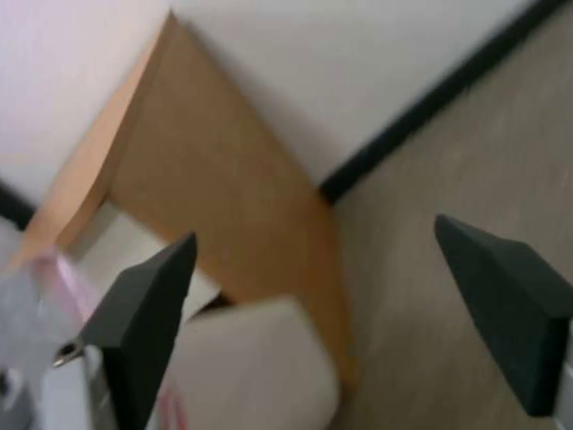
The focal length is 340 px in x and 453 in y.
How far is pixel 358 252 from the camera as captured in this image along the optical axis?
656 mm

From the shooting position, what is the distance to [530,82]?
550 mm

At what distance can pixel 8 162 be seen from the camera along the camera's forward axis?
2.167 feet

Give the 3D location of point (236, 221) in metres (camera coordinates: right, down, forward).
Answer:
(-0.065, 0.006, 0.451)

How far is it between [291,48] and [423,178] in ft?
0.964

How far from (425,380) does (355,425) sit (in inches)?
4.72

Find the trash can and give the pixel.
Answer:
(255, 373)

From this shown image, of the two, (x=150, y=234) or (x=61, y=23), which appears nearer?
(x=150, y=234)

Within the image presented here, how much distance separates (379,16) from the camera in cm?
54.9

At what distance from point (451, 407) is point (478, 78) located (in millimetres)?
429

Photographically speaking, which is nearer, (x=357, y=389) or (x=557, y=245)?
(x=557, y=245)

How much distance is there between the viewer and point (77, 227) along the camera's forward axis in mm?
299

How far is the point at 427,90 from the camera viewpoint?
2.054 feet

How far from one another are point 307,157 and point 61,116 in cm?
45.6

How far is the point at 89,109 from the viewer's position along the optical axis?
0.609m

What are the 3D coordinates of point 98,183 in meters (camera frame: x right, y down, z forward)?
(-0.164, -0.021, 0.301)

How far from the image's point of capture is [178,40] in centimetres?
50.5

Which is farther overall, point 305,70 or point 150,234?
point 305,70
